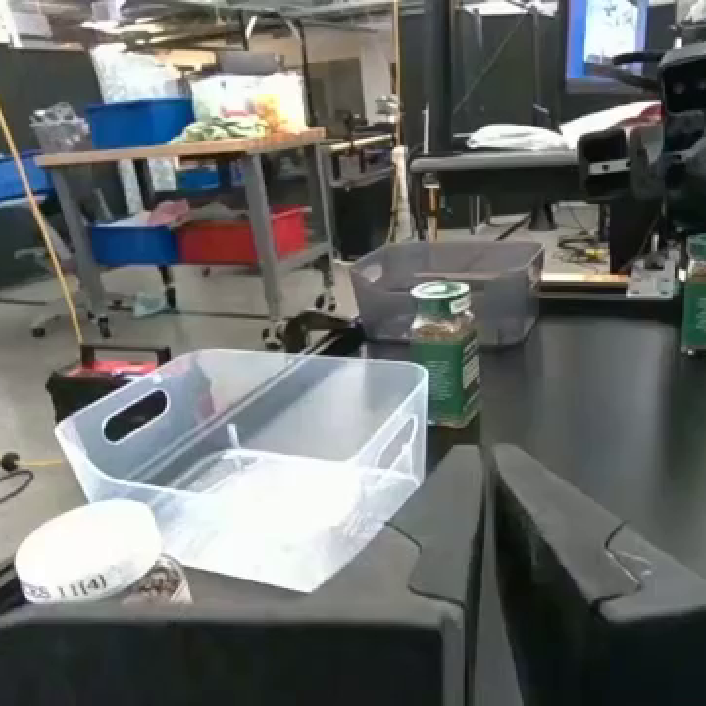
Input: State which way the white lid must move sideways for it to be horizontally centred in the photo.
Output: right
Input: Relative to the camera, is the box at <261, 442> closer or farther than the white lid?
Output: farther
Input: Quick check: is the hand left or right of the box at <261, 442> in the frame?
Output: right
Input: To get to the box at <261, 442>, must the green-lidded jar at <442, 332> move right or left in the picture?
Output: left
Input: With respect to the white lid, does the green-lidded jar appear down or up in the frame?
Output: up
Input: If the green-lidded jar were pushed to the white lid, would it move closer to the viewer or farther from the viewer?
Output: closer
